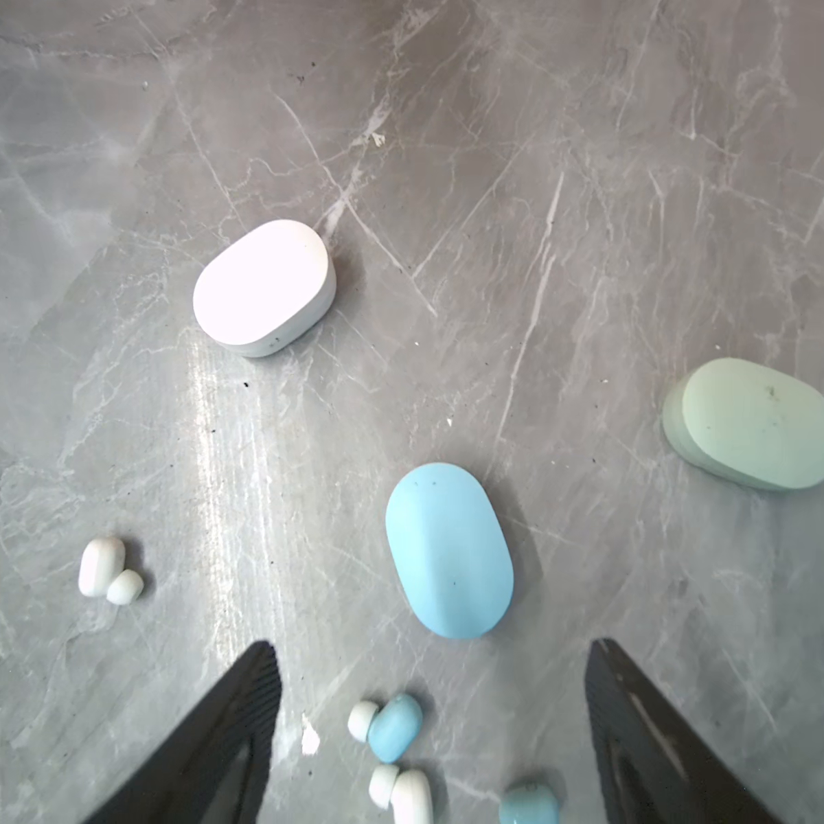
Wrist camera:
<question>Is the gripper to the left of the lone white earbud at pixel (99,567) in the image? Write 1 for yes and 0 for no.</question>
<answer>0</answer>
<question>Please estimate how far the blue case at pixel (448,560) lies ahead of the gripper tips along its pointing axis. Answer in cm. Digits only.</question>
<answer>6.2</answer>
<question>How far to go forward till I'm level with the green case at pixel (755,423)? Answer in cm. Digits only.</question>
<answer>8.6</answer>
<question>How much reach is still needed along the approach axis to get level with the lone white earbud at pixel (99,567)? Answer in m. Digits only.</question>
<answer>0.072</answer>
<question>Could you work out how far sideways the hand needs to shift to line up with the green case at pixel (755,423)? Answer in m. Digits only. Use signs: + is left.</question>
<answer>-0.121</answer>
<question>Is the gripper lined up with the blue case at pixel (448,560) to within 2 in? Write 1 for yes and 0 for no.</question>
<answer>1</answer>
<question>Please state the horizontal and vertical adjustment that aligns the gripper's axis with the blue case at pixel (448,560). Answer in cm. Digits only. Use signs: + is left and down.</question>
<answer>-0.7, 3.6</answer>
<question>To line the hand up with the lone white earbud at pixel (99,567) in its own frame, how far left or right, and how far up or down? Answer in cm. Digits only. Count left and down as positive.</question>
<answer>12.7, 4.8</answer>
